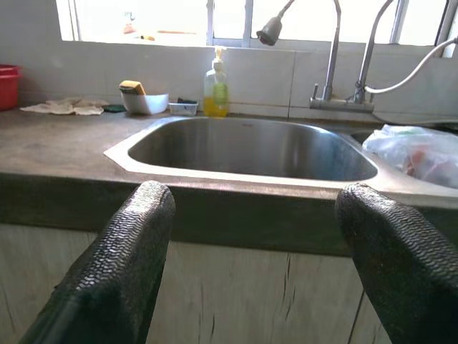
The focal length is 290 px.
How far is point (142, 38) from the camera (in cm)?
100.2
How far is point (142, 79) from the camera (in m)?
0.884
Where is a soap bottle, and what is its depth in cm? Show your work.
Position in the image: (215, 86)
Edge pixels: (215, 47), (215, 117)
Size in pixels = 117 - 47 = 70 px
True size ≈ 18.7 cm
Depth = focal length * true size / size in pixels = 290 * 18.7 / 70 = 77.5 cm
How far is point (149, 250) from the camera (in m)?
0.073
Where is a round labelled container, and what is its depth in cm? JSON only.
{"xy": [13, 77], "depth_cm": 77.6}
